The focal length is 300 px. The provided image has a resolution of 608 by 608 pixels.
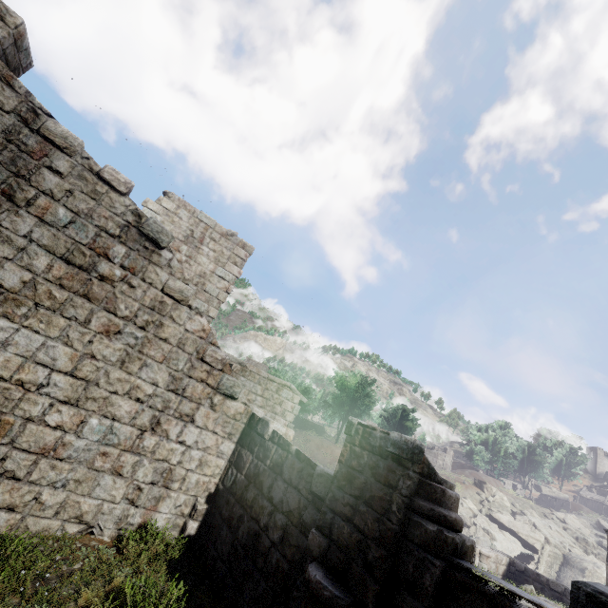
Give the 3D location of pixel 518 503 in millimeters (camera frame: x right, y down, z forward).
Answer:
(32944, 30607, 46750)

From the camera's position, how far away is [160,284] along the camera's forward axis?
23.6 ft

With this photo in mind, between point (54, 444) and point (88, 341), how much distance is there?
2002mm

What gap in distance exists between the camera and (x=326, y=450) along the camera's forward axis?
44844 millimetres

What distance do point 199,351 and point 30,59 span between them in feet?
24.5

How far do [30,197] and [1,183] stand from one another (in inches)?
17.6

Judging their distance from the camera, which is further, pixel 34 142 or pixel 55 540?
pixel 34 142

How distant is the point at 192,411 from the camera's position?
24.5 feet

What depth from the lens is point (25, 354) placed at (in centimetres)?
569

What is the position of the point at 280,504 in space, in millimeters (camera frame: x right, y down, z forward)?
(-450, 3888, 5883)

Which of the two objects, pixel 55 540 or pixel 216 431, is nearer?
pixel 55 540

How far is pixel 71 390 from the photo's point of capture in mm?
6062

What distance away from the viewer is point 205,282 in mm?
12570

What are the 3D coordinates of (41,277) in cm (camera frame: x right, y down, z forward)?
(-511, -51, 592)

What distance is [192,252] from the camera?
12484 millimetres

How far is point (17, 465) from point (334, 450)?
149 feet

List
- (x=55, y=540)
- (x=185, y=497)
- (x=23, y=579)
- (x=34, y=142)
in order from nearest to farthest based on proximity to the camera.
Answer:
(x=23, y=579), (x=55, y=540), (x=34, y=142), (x=185, y=497)

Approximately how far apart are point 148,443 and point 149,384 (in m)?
1.31

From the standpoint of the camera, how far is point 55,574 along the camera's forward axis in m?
4.91

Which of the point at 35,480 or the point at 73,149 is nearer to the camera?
the point at 35,480

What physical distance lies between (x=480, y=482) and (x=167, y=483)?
56485 mm

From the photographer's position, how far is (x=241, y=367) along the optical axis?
13922 millimetres

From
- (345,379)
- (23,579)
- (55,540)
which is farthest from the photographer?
(345,379)
